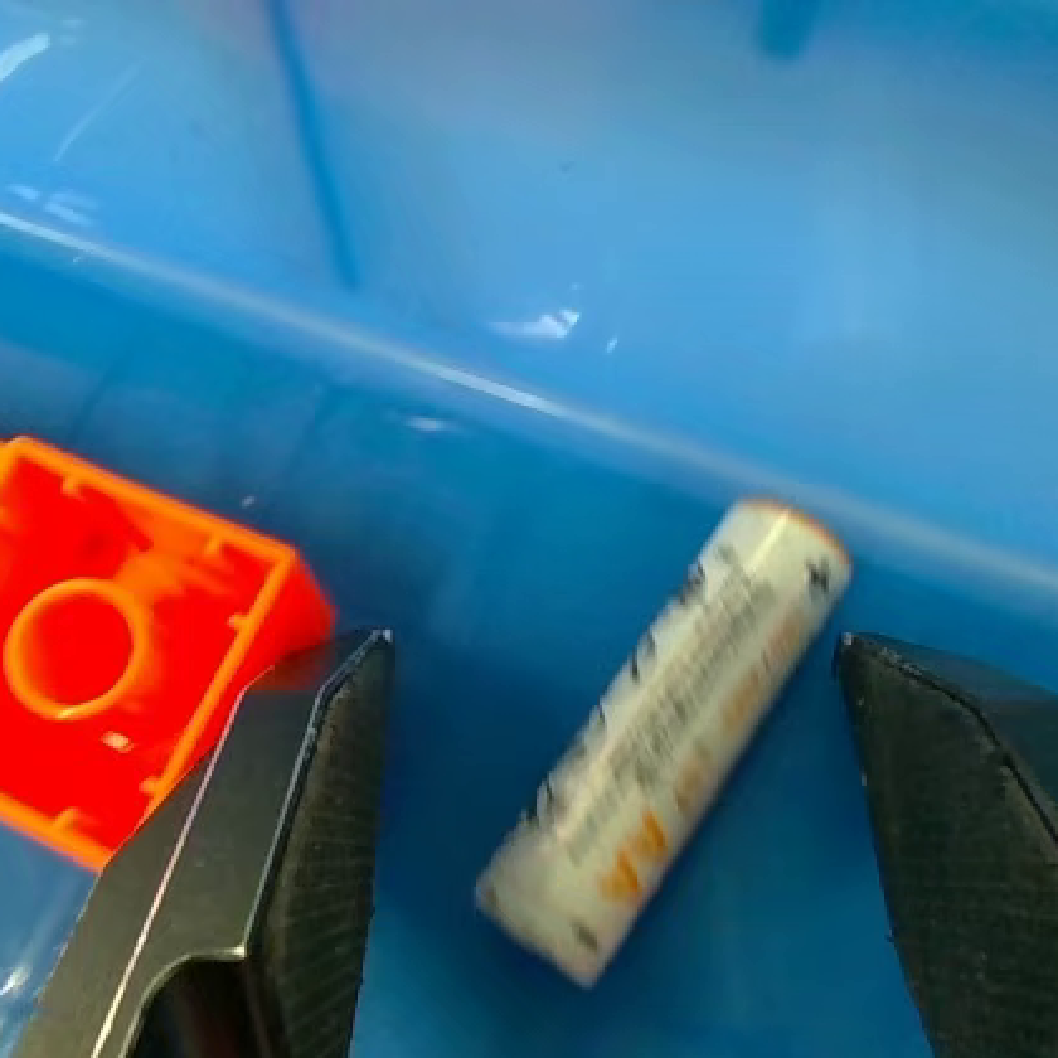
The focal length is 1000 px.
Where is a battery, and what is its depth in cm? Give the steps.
Location: (666, 736)
Edge pixels: (527, 946), (812, 519)
Span in pixels = √((812 − 527)² + (946 − 519)²) = 513 px
Physical span ≈ 5.0 cm
Distance from the camera = focal length × physical span / span in pixels = 1000 × 5.0 / 513 = 9.7 cm
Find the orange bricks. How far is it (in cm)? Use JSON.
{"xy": [1, 608], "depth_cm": 10.3}
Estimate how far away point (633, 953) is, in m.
0.10
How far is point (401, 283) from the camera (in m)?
0.11
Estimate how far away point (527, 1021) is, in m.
0.10
